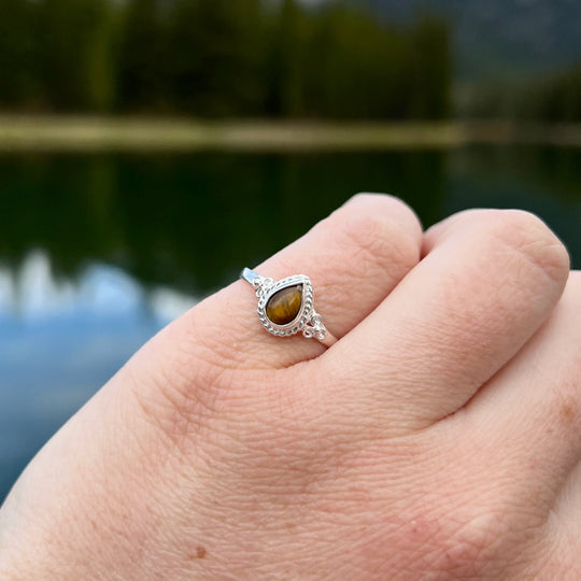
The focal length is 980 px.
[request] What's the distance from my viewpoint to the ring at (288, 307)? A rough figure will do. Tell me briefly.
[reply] About 16 cm from the camera.
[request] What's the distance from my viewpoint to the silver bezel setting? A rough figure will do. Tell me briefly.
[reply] About 16 cm from the camera.
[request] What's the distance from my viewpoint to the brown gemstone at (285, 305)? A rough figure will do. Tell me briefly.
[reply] About 16 cm from the camera.
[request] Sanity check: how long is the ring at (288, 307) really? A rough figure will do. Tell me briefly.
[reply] Looks like 2 cm.
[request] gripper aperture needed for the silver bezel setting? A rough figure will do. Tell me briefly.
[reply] Around 1 cm across.
